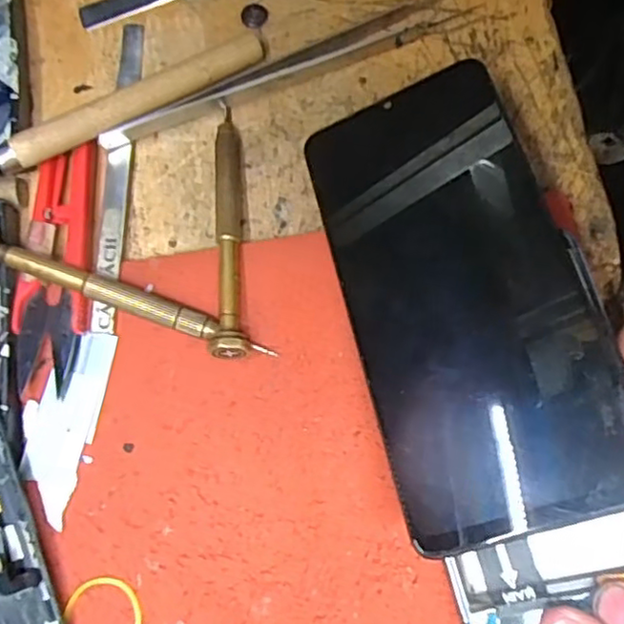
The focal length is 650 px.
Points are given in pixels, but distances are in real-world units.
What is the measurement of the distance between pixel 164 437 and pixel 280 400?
4.2 centimetres

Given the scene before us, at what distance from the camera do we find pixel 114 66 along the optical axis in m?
0.26

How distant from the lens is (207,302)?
23.7 cm

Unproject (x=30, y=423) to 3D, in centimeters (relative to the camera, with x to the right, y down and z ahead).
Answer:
(-9.7, 3.8, 22.6)

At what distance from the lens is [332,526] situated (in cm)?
21.8

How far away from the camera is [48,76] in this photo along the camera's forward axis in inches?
10.42

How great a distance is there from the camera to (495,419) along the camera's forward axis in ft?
0.63

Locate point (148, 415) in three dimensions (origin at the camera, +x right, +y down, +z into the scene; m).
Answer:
(-0.057, 0.036, 0.228)

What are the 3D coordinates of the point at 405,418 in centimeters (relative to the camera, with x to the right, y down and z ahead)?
(2.9, 3.3, 20.5)

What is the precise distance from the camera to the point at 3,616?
205 mm

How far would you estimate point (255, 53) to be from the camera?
0.836ft

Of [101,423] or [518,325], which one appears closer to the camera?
[518,325]

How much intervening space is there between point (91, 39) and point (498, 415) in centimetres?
21.7

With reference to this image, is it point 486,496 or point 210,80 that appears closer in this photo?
point 486,496

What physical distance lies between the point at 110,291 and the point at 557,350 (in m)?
0.15

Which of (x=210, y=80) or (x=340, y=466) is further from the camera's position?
(x=210, y=80)

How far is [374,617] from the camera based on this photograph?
0.21m

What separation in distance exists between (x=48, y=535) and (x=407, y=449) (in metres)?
0.12

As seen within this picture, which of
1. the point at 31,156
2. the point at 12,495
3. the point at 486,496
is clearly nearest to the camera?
the point at 486,496

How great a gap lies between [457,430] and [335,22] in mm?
171

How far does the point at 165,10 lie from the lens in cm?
26.9

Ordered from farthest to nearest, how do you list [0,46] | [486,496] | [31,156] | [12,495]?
[0,46]
[31,156]
[12,495]
[486,496]

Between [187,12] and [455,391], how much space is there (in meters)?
0.19
